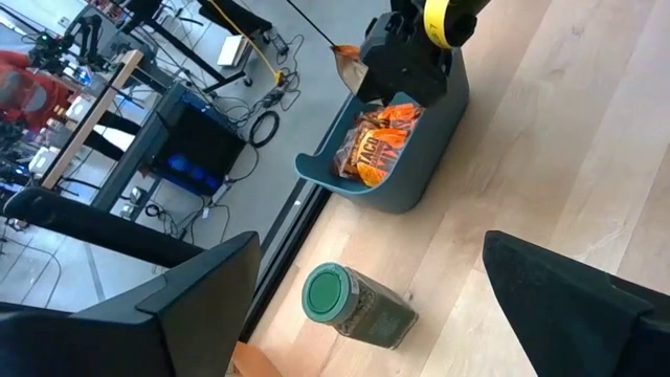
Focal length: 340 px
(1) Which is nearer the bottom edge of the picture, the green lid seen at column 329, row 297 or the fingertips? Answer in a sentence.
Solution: The green lid seen at column 329, row 297 is nearer the bottom of the picture than the fingertips.
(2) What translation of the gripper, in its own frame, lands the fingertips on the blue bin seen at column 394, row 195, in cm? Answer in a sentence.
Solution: The hand-frame displacement from the fingertips to the blue bin seen at column 394, row 195 is 4.4 cm right, 6.0 cm down and 21.2 cm forward.
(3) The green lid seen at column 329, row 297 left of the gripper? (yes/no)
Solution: Yes
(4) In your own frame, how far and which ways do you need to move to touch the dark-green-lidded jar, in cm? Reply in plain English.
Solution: 0.1 cm left, 10.2 cm down and 10.5 cm forward, relative to the hand.
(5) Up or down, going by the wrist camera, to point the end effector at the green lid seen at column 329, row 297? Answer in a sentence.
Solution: Shift down, then it points at the green lid seen at column 329, row 297.
